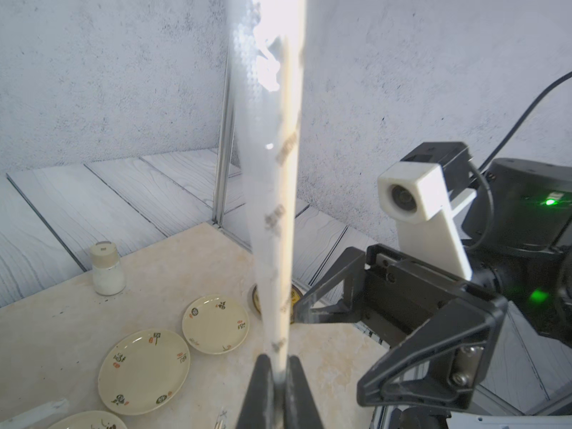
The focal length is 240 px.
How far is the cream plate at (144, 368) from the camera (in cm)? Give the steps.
Physical size ≈ 14.2 cm
Edge pixels: (126, 337), (161, 405)
Apparent size = √((161 − 126)² + (405 − 337)²) = 76 px
Depth = focal length × physical size ÷ apparent size = 240 × 14.2 ÷ 76 = 44.8 cm
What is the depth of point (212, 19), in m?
0.594
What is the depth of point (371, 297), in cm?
21.4
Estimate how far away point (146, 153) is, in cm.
61.7
